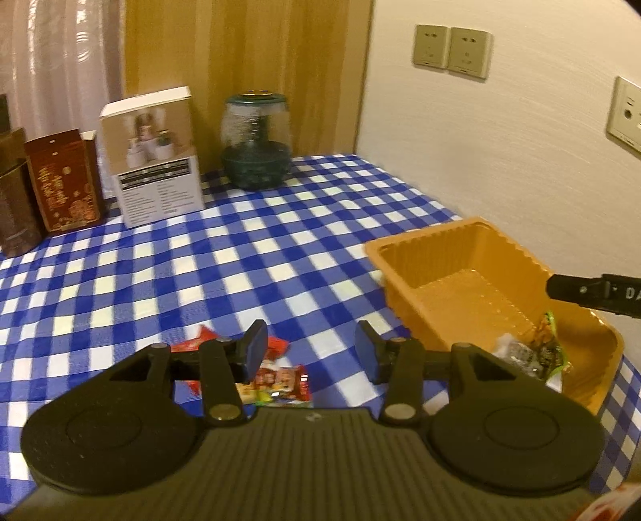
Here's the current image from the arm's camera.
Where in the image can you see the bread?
I can't spot any bread.
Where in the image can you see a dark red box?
(60, 178)
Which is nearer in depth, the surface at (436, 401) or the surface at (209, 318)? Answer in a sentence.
The closer one is the surface at (436, 401).
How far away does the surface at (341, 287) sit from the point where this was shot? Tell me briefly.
Somewhere near 0.334 meters.
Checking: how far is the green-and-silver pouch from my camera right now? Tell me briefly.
0.228 meters.
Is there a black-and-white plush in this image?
no
